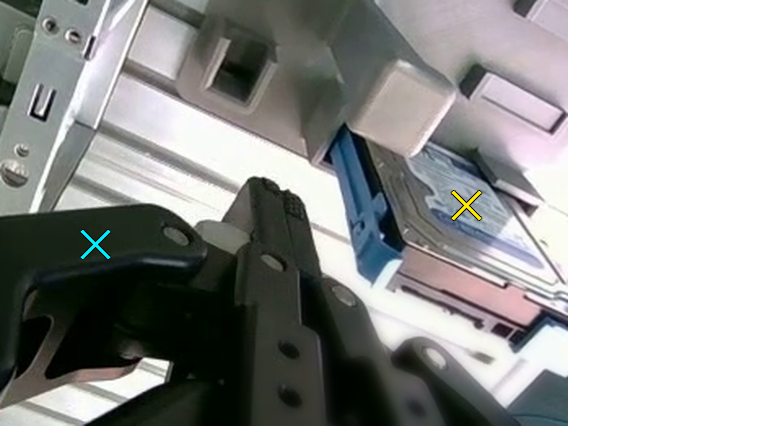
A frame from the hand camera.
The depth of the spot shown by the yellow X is 305 mm.
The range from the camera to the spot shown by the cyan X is 100 mm.
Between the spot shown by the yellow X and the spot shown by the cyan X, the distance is 235 mm.
